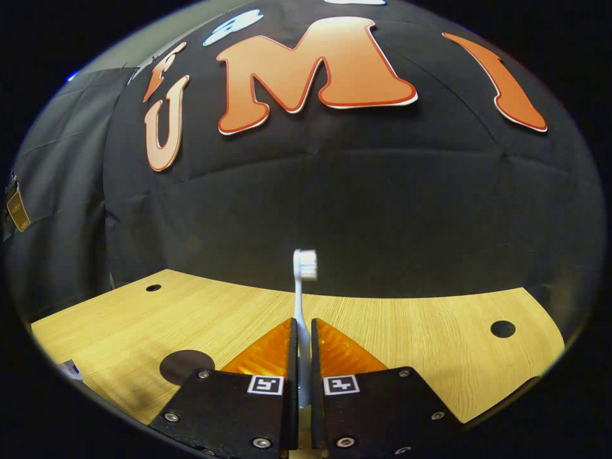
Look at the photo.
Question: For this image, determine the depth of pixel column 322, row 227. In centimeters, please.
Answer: 36 centimeters

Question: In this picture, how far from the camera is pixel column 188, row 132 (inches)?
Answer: 16 inches

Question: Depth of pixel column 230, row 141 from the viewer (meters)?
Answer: 0.37 meters

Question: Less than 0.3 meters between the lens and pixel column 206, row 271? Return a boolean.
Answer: false

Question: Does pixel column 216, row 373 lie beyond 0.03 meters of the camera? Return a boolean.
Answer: true

